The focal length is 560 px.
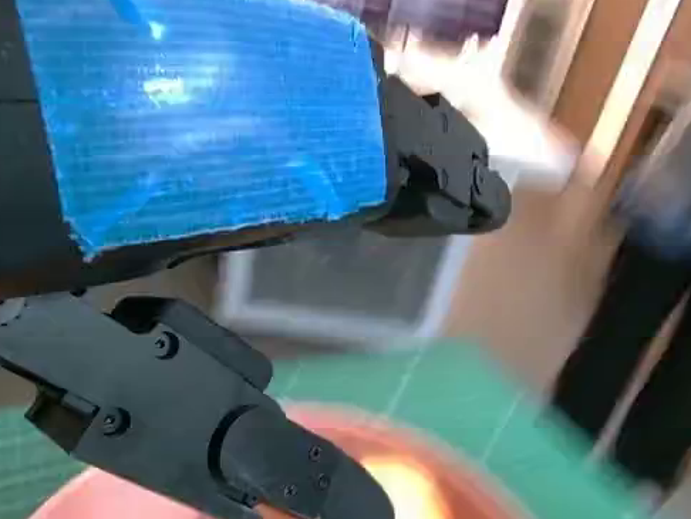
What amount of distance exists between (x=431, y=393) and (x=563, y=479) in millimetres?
125

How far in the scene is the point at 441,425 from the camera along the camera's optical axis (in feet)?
1.41

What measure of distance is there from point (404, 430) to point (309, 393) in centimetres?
7.9

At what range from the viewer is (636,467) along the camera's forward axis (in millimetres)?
1135

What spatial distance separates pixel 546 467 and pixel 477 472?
0.232 ft

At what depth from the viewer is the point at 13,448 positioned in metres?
0.32

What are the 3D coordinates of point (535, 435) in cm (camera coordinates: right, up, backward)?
(15.8, -14.7, -44.6)

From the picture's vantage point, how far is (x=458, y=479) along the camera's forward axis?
0.826ft

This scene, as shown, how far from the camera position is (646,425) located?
110.8cm

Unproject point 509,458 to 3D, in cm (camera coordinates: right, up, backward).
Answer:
(12.6, -15.3, -41.2)

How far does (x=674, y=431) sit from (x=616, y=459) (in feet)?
0.50

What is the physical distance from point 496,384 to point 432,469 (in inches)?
10.50

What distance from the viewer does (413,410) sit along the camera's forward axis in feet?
1.45

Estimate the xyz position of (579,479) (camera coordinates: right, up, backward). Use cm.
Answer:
(18.0, -17.0, -40.7)

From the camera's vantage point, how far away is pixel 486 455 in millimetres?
409

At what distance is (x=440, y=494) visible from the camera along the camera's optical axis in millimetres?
251

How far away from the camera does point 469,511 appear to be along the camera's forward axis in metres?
0.24
